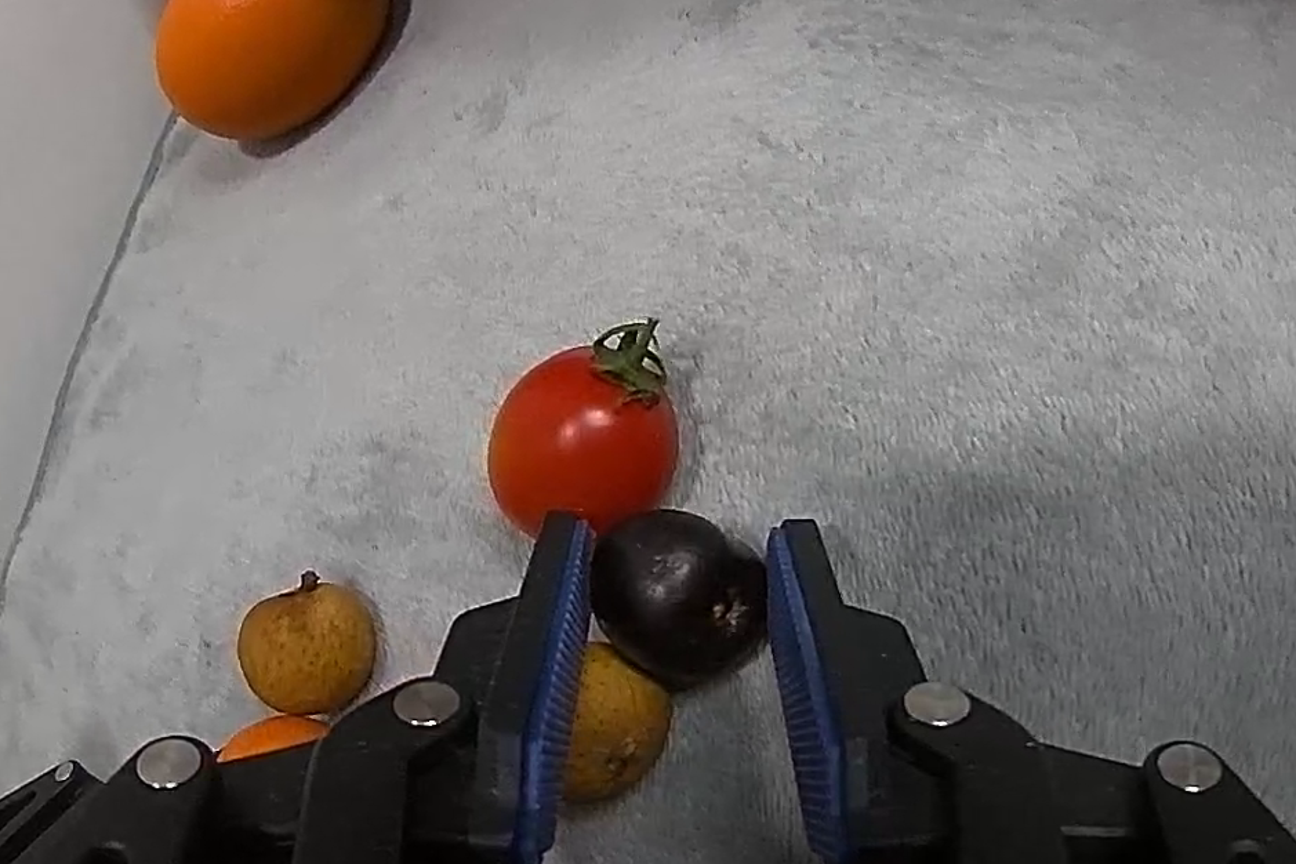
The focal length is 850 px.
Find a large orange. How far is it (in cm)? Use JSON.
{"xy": [273, 20], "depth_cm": 20.3}
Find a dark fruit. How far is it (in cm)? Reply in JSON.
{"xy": [679, 599], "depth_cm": 11.4}
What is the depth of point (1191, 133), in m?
0.119
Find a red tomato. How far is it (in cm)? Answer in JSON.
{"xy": [588, 424], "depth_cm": 12.7}
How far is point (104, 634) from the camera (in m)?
0.204
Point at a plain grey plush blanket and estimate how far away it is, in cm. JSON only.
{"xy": [1248, 319], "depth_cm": 10.6}
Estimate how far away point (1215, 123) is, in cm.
11.7
